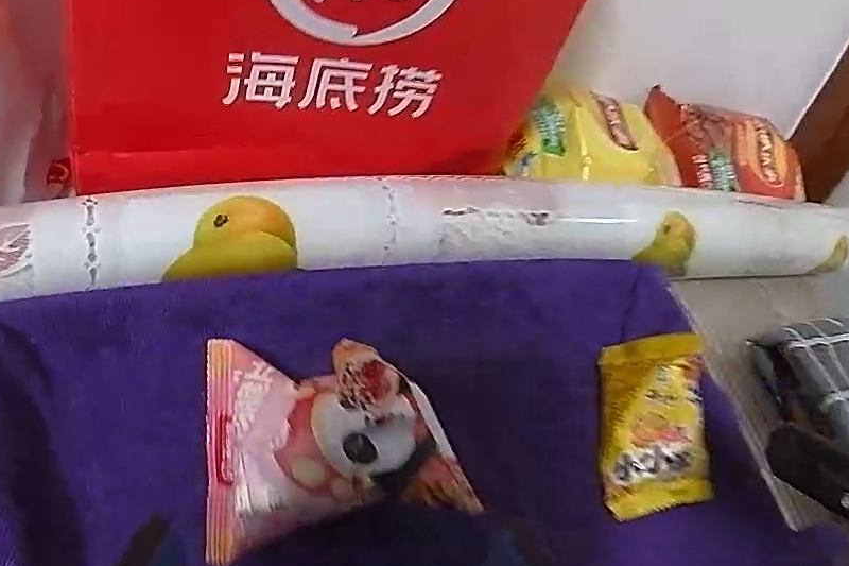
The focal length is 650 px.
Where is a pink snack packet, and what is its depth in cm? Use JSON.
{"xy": [297, 455], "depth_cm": 20.3}
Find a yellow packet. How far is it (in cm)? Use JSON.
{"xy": [652, 378], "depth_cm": 26.7}
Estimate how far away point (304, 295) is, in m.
0.27
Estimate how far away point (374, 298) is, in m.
0.28
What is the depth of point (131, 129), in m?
0.26
